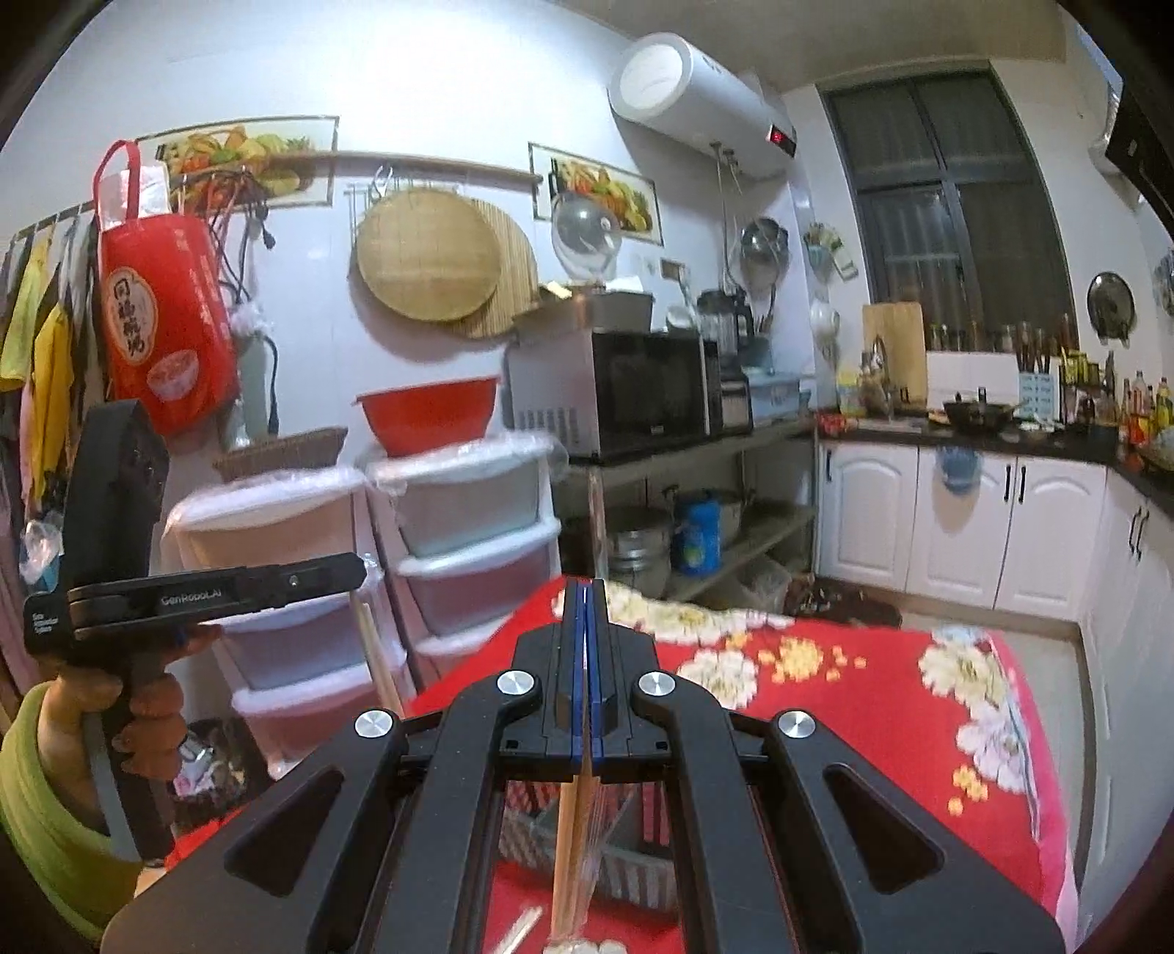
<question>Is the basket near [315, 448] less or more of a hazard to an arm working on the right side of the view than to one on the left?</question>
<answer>Less.</answer>
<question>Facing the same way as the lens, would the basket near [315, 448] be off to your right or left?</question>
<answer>Left.</answer>
